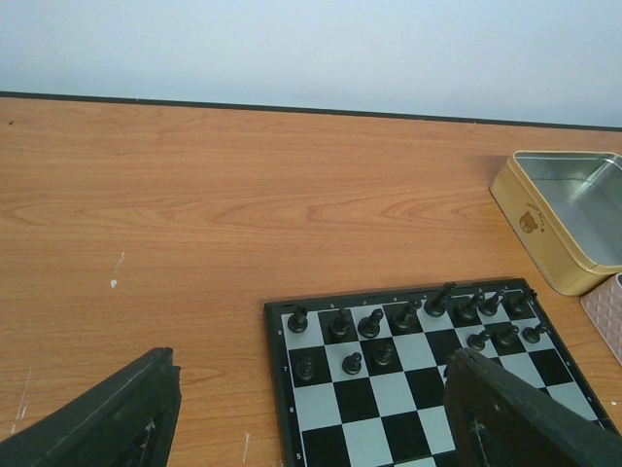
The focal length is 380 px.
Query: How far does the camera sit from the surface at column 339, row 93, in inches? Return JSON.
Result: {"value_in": 23.3}
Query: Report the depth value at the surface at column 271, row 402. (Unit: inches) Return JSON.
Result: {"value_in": 12.0}
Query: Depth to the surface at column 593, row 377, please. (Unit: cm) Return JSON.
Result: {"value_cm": 36.2}
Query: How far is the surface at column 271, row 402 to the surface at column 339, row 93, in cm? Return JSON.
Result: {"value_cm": 46.2}
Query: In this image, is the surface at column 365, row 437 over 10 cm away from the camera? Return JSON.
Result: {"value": true}
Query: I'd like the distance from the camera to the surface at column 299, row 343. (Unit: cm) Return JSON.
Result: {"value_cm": 32.2}
